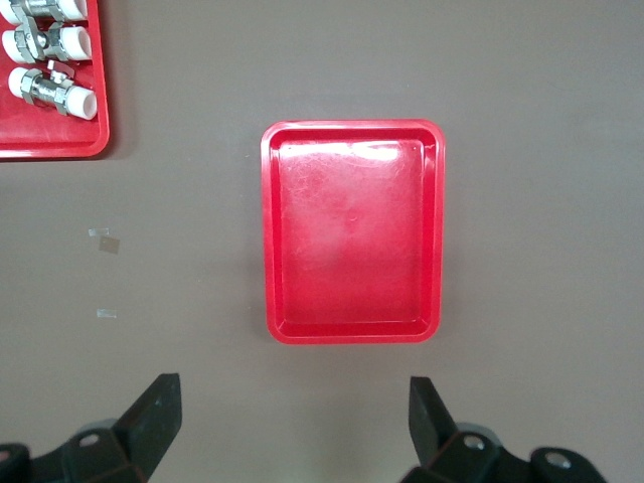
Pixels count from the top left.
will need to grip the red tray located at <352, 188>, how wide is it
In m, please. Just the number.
0.259
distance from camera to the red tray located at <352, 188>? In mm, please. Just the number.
592
